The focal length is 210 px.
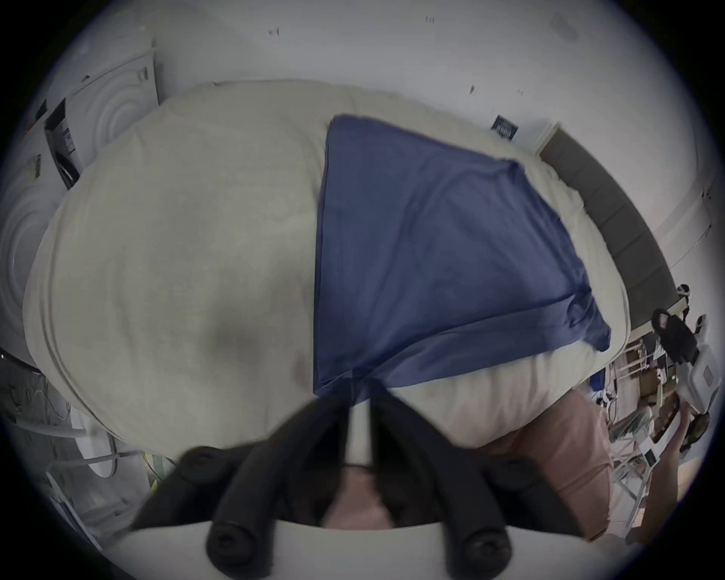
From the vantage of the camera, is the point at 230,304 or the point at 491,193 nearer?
the point at 230,304

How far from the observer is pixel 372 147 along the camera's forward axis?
316 millimetres

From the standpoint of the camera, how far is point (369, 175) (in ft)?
0.901

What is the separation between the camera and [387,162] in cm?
30.3

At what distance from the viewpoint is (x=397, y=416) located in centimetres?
7.2

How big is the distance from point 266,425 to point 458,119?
110.2 centimetres

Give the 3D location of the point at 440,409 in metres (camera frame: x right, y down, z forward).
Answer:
(0.070, 0.108, 0.168)

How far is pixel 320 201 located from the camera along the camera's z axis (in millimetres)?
231

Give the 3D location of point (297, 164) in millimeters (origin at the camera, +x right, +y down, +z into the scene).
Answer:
(-90, -174, 254)

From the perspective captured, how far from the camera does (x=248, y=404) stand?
0.136m

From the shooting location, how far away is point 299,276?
187 millimetres

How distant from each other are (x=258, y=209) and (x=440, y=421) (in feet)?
0.935

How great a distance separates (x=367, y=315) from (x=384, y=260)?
0.200 ft

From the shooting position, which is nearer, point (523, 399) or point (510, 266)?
point (523, 399)

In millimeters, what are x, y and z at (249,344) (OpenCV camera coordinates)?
(-91, 43, 153)

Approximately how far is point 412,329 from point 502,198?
1.240 ft

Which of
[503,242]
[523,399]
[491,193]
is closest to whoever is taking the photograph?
[523,399]

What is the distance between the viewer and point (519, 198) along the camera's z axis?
0.397 m

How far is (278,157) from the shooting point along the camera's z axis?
0.255 m

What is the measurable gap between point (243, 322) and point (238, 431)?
9.0 centimetres

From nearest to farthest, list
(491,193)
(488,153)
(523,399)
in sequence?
(523,399) < (491,193) < (488,153)

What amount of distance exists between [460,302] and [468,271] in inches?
1.86

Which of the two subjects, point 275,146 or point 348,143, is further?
point 348,143
